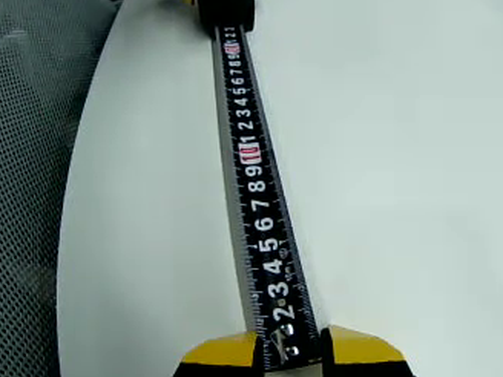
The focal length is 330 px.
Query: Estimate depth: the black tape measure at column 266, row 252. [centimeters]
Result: 13.8 cm
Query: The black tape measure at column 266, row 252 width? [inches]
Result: 1.0 in
